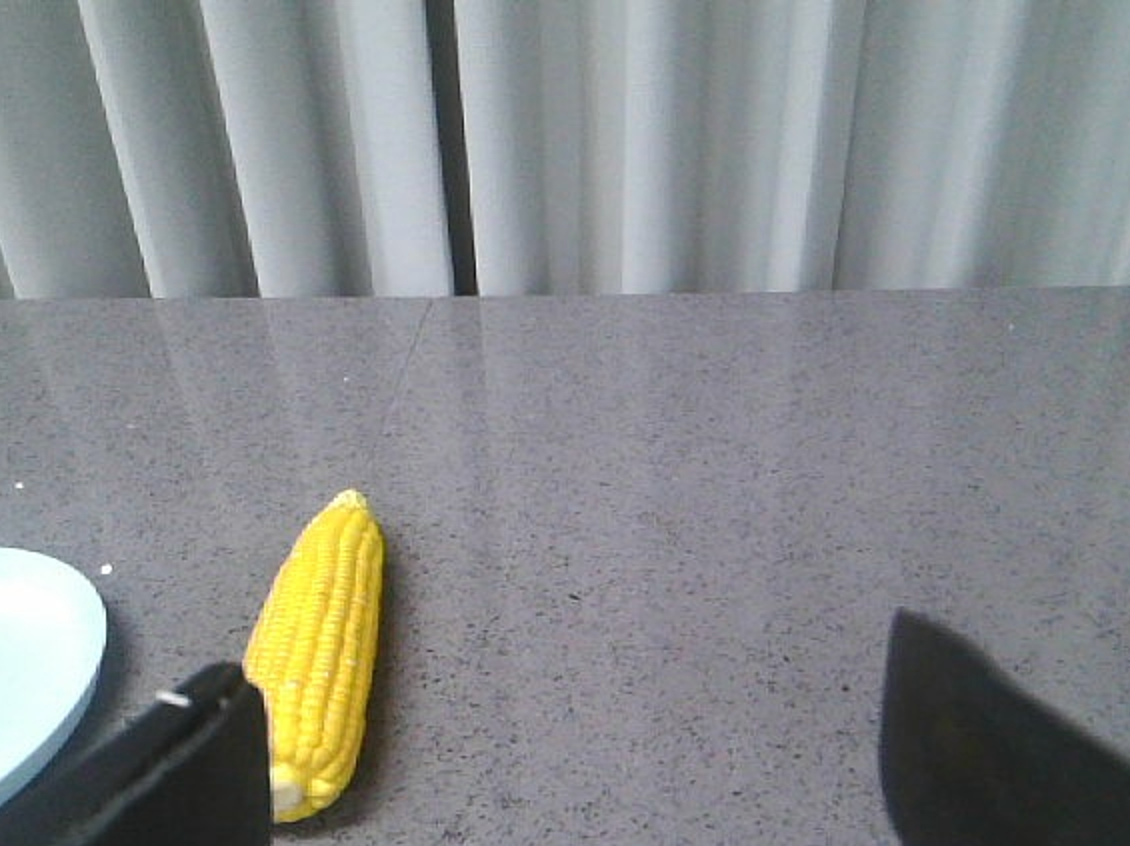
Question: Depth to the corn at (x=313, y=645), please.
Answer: 37.1 cm

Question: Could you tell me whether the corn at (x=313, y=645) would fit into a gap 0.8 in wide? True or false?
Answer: false

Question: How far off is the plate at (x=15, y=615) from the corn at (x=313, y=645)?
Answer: 17.4 cm

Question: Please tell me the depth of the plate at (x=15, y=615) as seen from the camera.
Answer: 45.1 cm

